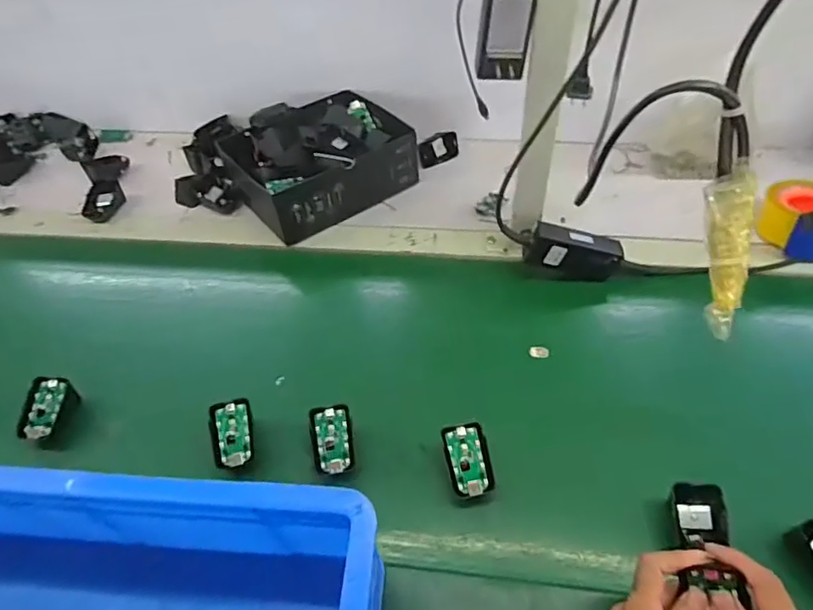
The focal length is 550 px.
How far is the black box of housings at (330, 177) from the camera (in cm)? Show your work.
Endpoints: (247, 206), (408, 125)
True size: about 27.4 cm
Apparent size = sqrt((408 - 247)^2 + (206 - 125)^2) = 180 px
Depth = focal length * true size / apparent size = 550 * 27.4 / 180 = 83.7 cm
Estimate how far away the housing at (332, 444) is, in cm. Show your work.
Endpoints: (327, 407), (336, 476)
True size: about 7.1 cm
Apparent size = sqrt((336 - 327)^2 + (476 - 407)^2) = 70 px
Depth = focal length * true size / apparent size = 550 * 7.1 / 70 = 55.8 cm
